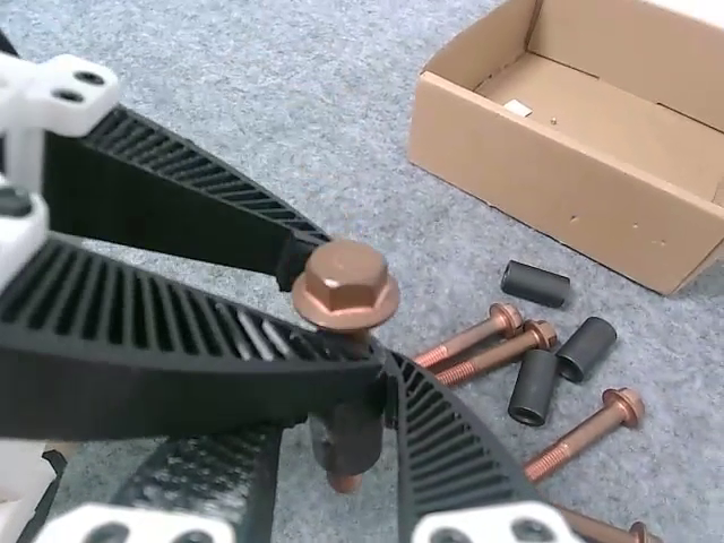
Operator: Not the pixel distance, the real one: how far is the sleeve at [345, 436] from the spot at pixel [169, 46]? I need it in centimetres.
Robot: roughly 38.6 cm
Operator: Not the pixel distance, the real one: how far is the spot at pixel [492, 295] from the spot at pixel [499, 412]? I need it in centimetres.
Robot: roughly 6.7 cm
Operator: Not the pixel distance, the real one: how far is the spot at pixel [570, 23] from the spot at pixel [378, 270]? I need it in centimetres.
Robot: roughly 36.1 cm
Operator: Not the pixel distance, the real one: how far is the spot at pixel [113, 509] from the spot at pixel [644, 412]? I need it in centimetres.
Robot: roughly 25.7 cm
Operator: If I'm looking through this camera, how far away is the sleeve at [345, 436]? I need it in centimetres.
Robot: roughly 12.5 cm
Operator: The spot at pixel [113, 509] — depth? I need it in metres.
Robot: roughly 0.074 m
